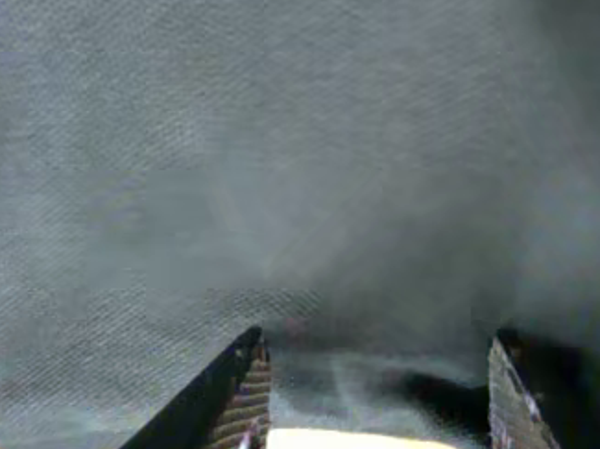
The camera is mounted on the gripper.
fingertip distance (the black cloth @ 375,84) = 4.7 cm
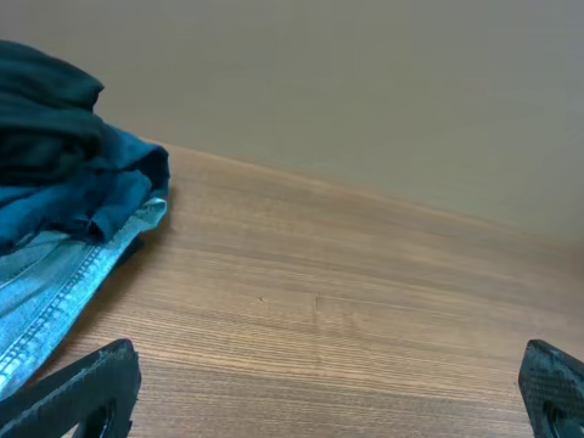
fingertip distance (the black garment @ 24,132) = 26.6 cm
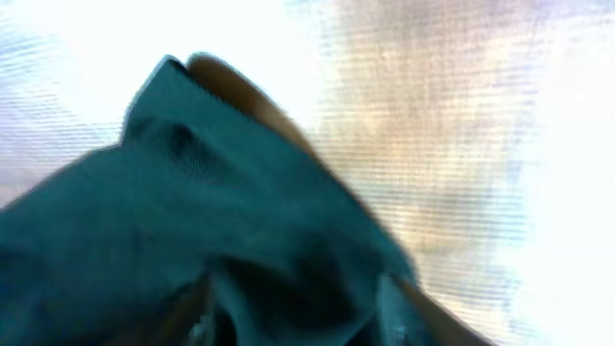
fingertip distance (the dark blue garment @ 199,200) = 5.0 cm
